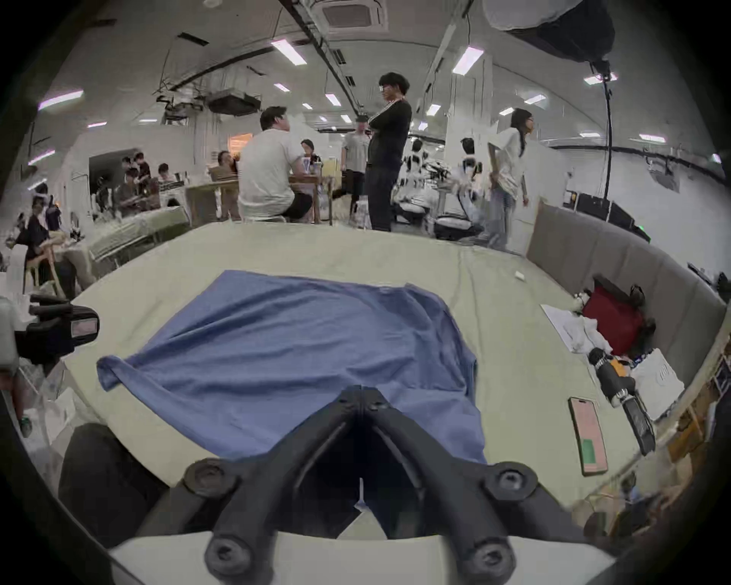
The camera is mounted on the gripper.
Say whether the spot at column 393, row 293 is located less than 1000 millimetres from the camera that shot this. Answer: Yep
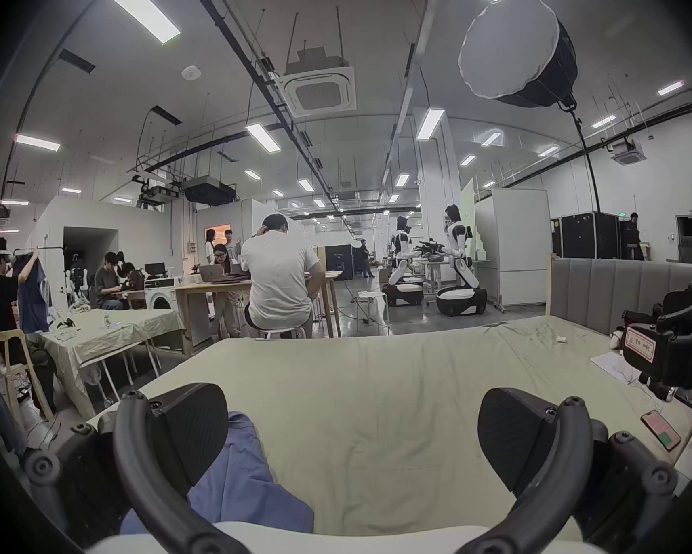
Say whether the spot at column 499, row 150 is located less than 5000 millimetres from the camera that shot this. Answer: Nope
